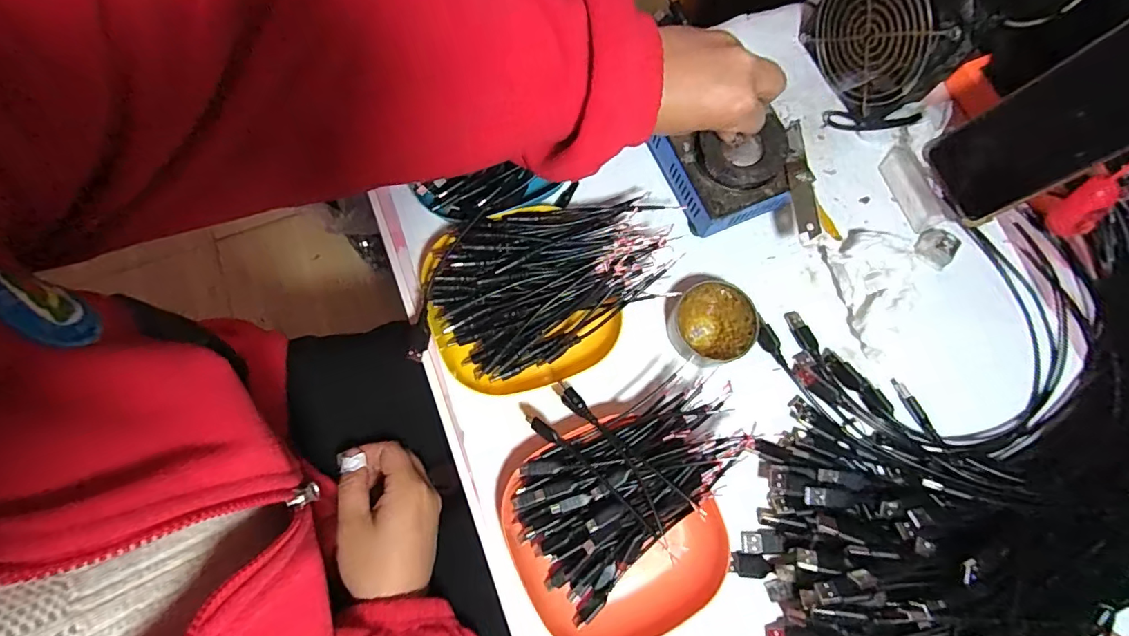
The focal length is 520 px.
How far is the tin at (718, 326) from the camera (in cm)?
40.9
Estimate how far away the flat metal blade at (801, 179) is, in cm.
40.9
